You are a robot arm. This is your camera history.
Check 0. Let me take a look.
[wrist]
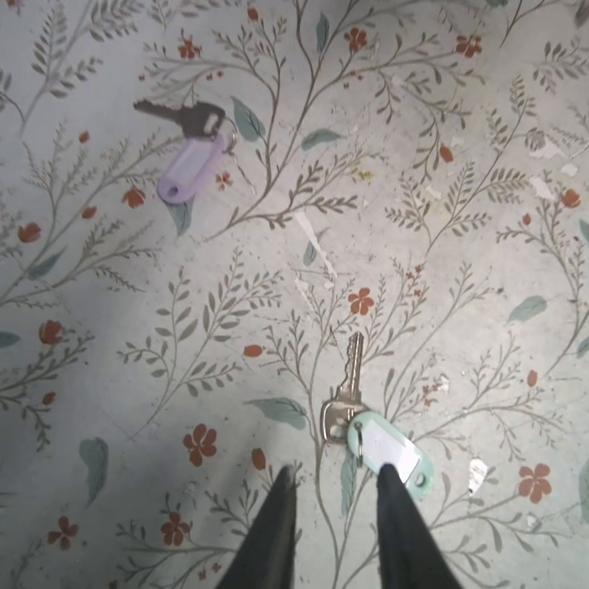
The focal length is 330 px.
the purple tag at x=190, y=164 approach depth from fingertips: 13.8 centimetres
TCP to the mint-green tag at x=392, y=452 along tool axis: 5.2 centimetres
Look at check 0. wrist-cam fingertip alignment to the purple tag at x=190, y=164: left: 7.9 centimetres and up: 6.6 centimetres
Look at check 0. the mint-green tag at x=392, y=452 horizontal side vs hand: right
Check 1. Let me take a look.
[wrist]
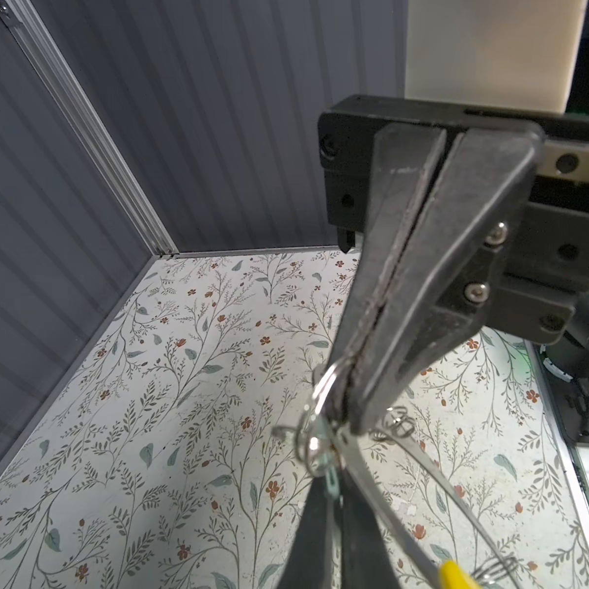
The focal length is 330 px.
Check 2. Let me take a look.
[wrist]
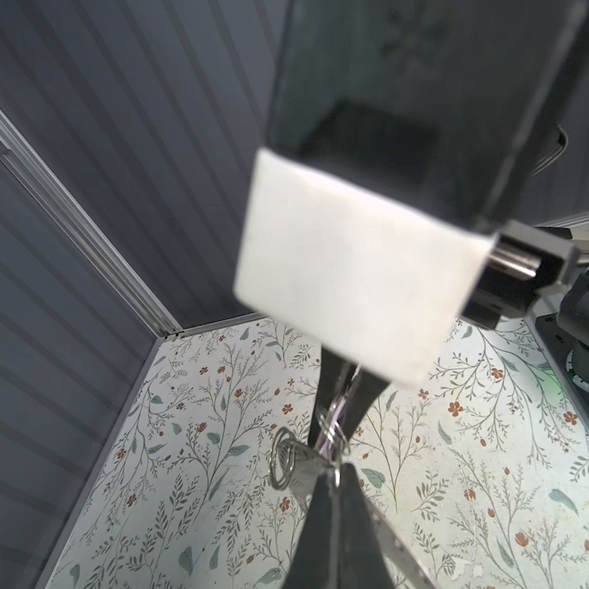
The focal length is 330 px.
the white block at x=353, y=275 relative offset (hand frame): right: 0.3 centimetres, up: 7.2 centimetres and back: 2.6 centimetres
